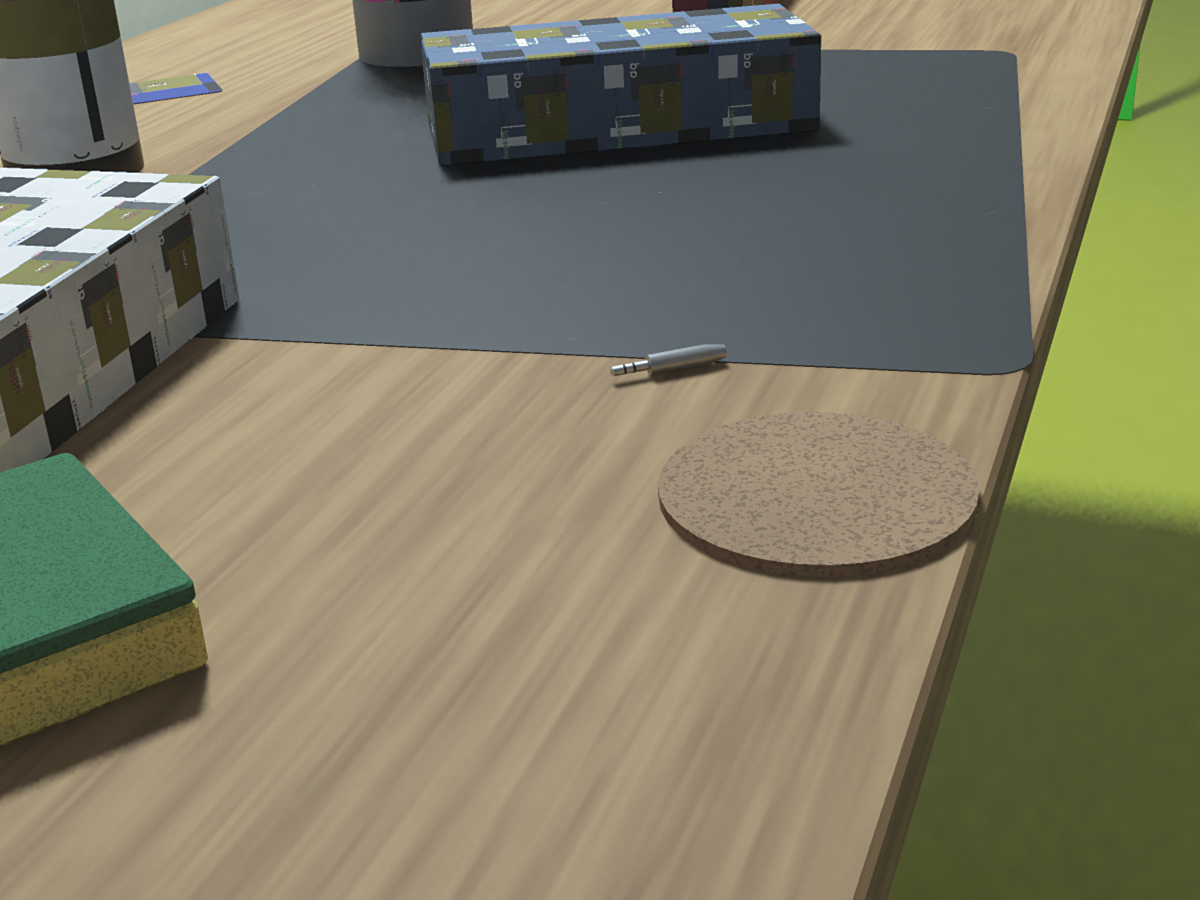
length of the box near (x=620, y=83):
203 mm
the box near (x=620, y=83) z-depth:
785 mm
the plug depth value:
549 mm
